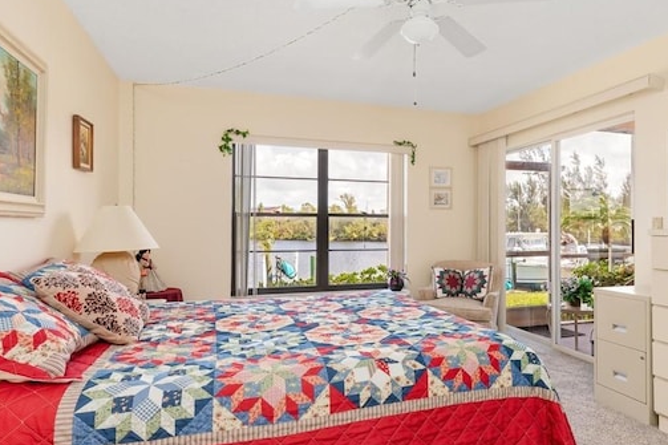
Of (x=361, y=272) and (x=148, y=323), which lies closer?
(x=148, y=323)

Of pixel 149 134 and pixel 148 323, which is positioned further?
pixel 149 134

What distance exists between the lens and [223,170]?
4570 millimetres

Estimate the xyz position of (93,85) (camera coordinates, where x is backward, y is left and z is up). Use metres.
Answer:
(-3.48, 1.78, 1.02)

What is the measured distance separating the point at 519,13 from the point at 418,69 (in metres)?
1.13

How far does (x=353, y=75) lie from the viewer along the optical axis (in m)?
3.94

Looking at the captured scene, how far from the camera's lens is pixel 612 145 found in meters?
3.65

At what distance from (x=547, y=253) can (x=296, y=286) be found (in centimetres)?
267

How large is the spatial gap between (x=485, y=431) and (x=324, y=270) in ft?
11.1

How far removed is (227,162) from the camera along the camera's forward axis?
15.0 feet

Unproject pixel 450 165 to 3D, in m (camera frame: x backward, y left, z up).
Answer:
(-5.17, -1.39, 0.68)

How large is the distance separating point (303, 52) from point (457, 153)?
2.48m

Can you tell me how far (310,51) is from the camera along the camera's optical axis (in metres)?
3.44

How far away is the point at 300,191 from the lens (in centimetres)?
498

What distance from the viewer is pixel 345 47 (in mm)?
3336

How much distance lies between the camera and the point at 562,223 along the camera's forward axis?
4.15 meters

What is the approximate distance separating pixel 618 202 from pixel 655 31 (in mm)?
1364

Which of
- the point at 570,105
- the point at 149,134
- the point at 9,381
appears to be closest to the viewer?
the point at 9,381

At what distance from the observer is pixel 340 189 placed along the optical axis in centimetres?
508

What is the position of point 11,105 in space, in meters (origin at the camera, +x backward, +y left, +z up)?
(-2.17, 1.47, 0.54)

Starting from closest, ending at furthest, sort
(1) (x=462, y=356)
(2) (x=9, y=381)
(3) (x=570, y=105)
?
1. (2) (x=9, y=381)
2. (1) (x=462, y=356)
3. (3) (x=570, y=105)

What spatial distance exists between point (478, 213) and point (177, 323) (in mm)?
3761
